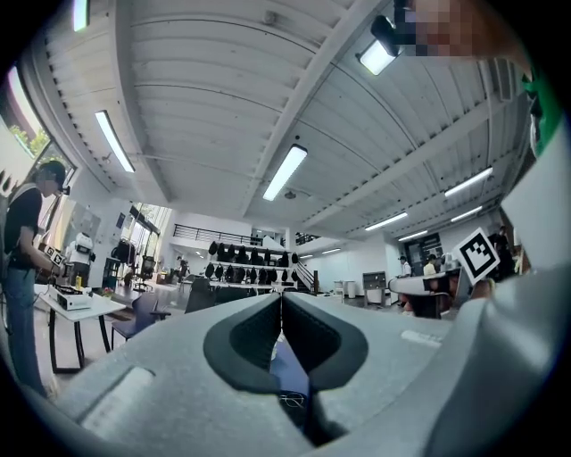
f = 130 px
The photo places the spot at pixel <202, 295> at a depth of 1.27 metres.
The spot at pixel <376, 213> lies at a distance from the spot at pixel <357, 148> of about 2.63 metres.
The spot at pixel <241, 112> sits 1.27 metres from the camera.
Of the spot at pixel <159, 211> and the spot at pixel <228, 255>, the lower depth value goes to the spot at pixel <228, 255>.
